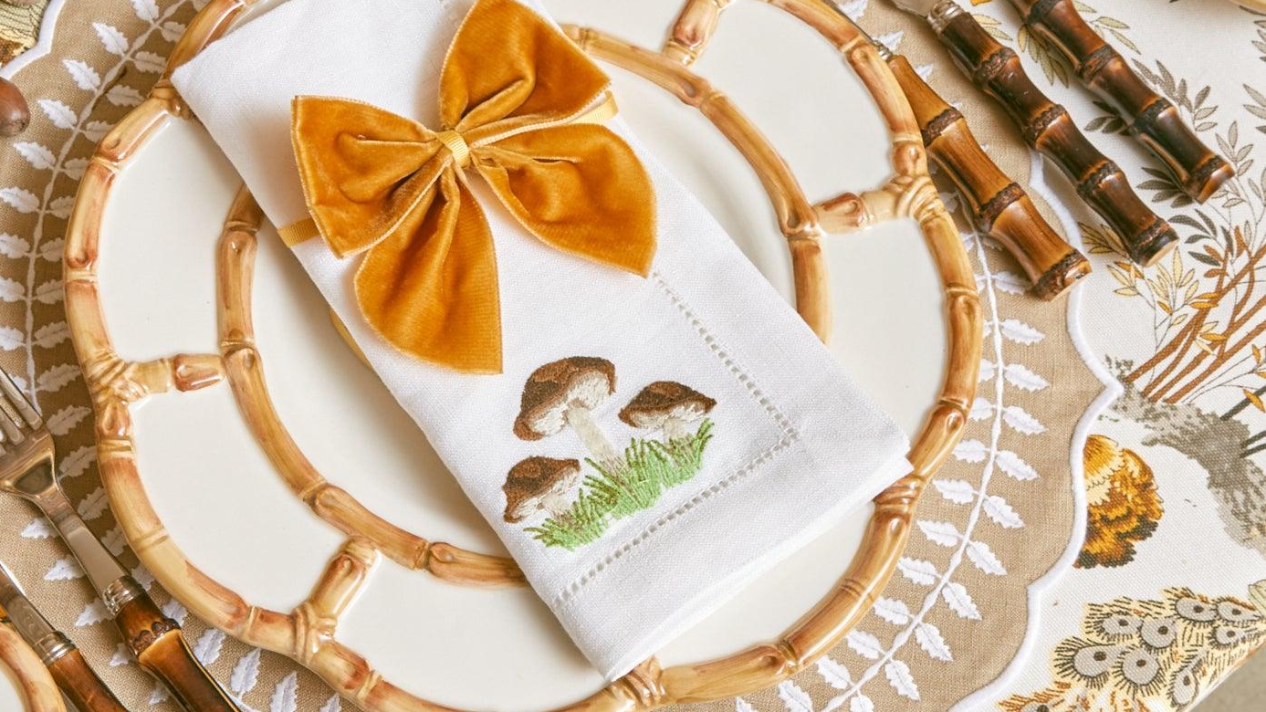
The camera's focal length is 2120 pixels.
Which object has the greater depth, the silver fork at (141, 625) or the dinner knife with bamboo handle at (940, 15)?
The dinner knife with bamboo handle.
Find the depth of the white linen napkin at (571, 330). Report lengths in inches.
25.1 inches.
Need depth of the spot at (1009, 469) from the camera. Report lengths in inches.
26.7 inches.
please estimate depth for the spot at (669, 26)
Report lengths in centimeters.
69.4 centimeters.
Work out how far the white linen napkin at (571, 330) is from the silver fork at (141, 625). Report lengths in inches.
6.1 inches.
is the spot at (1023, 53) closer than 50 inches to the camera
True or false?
True.
